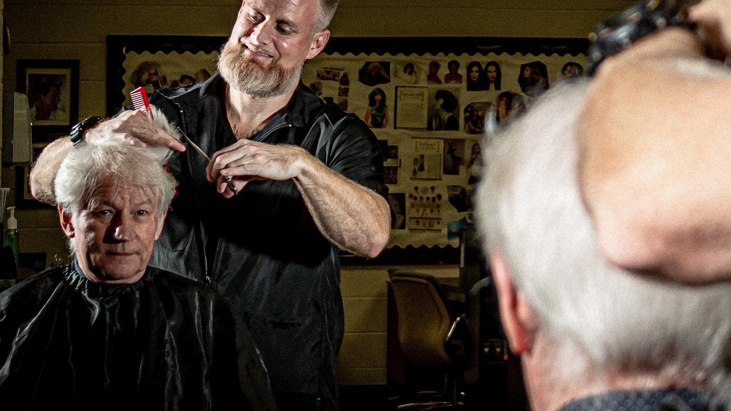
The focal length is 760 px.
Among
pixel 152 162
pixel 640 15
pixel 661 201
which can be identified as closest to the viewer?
pixel 661 201

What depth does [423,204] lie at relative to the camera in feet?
16.5

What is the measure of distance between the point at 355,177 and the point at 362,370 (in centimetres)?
332

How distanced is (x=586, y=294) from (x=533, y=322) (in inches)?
3.6

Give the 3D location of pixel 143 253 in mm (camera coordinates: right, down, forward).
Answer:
(-509, 109, 1767)

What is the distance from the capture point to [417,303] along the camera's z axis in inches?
174

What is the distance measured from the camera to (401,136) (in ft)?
16.4

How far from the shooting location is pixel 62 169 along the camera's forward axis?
173 centimetres

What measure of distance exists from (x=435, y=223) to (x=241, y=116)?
3.17 meters

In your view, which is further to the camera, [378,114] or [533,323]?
[378,114]

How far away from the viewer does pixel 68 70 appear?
4776mm

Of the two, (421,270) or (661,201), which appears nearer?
(661,201)

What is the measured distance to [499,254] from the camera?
0.71m

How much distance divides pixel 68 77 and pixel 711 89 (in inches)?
190

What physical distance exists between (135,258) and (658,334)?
4.48 feet

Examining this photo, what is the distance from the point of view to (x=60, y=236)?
15.7ft

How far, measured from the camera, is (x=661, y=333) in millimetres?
636

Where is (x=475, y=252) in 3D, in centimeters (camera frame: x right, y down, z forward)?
(55, 23, 376)

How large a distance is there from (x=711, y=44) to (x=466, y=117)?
4.47m

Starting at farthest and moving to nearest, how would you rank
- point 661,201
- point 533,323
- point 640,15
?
point 533,323, point 640,15, point 661,201

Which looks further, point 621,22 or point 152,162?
point 152,162

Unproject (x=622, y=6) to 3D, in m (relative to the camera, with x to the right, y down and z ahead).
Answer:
(1.73, -1.34, 5.04)

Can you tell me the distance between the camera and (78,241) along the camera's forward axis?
5.68ft
